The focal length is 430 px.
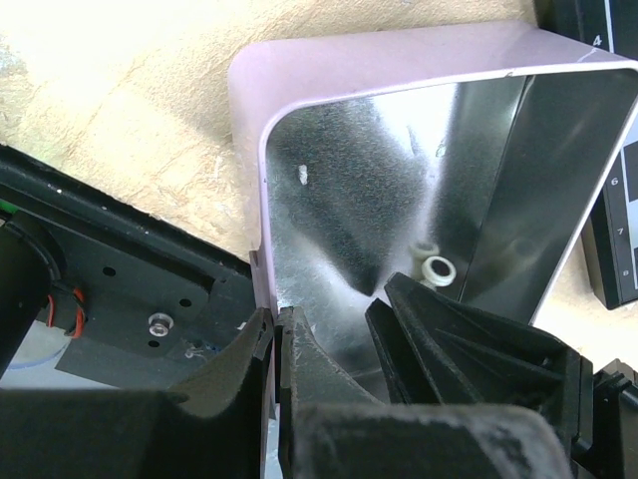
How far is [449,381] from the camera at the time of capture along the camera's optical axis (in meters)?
0.15

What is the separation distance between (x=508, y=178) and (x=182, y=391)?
0.16 meters

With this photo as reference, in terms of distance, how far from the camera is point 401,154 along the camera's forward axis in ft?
0.57

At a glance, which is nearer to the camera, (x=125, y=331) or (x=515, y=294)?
(x=515, y=294)

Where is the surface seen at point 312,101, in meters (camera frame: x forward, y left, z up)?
(0.100, 0.002, 0.032)

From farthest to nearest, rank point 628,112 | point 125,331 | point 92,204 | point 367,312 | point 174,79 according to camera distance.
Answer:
1. point 125,331
2. point 367,312
3. point 92,204
4. point 174,79
5. point 628,112

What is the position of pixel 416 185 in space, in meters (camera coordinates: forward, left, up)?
(0.185, -0.041, 0.023)

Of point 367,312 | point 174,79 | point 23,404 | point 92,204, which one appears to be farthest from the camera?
point 367,312

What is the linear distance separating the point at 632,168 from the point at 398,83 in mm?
133

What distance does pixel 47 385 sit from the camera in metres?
0.26

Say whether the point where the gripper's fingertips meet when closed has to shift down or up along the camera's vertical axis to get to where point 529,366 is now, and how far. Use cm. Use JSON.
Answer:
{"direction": "down", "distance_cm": 2.1}

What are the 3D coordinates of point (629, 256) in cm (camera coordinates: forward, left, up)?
(21.3, -15.2, -0.9)

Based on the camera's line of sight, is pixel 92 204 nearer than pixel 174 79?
No

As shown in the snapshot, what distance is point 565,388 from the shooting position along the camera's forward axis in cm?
15.1

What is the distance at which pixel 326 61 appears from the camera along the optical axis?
121 mm

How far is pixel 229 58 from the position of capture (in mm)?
155

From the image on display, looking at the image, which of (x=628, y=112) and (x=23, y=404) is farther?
(x=628, y=112)

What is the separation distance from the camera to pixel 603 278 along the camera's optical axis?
0.736 ft

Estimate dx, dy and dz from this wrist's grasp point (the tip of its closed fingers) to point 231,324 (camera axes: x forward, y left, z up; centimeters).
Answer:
(9.6, 3.8, -2.2)

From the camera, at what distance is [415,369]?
17.4 cm

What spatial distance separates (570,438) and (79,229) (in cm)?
21.0

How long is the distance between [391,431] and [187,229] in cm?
18.5

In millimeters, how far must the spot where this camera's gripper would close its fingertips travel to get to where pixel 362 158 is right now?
69

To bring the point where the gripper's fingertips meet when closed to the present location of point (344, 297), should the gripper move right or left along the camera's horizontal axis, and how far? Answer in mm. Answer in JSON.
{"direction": "right", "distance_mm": 25}

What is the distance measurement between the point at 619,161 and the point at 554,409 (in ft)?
0.34

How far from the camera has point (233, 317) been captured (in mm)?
240

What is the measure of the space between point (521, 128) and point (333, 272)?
0.327 feet
